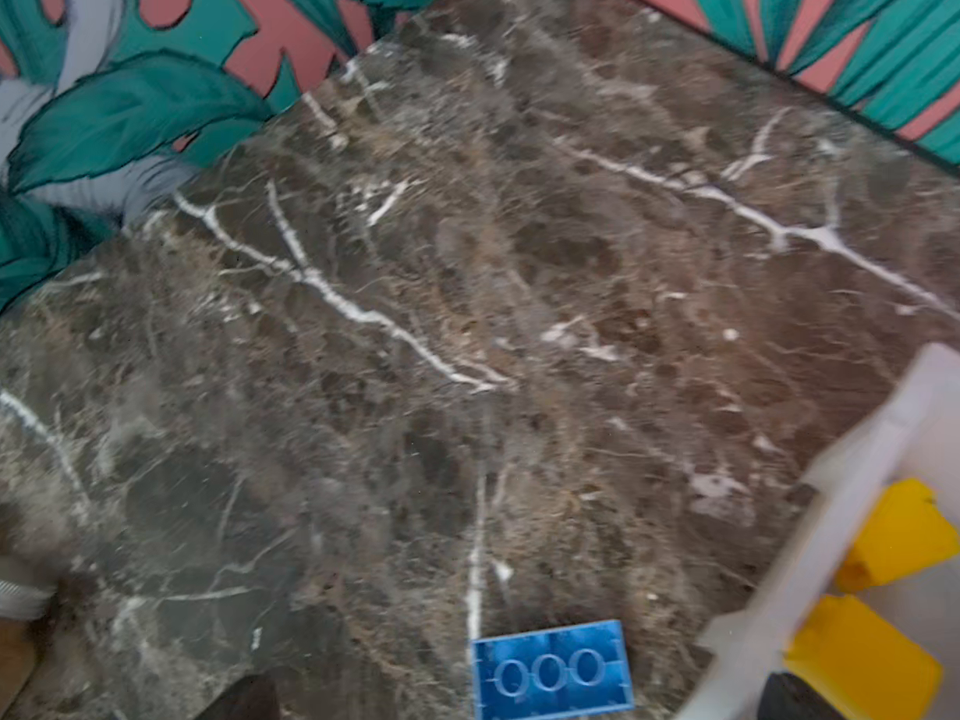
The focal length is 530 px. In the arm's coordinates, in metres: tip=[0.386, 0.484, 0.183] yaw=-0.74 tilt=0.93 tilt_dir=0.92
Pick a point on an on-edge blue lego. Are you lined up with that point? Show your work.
On-edge blue lego: at (548, 673)
Going straight down, the gripper lands at: (547, 689)
Offset right in the image ≈ 0.000 m
Offset up in the image ≈ 0.006 m
Image right, in the arm's axes = (cos(yaw), sin(yaw)) = (cos(-0.74), sin(-0.74)) = (0.738, -0.674)
Image up, in the arm's axes = (-sin(yaw), cos(yaw)) = (0.674, 0.738)
Move = offset right × image right + offset up × image up = 0.000 × (0.738, -0.674) + 0.006 × (0.674, 0.738) = (0.004, 0.004) m
Goal = tip + move = (0.386, 0.484) + (0.004, 0.004) = (0.390, 0.488) m
Distance to move = √(0.004² + 0.004²) = 0.006 m
Lined up (within 0.02 m)? 0.006 < 0.02, so yes
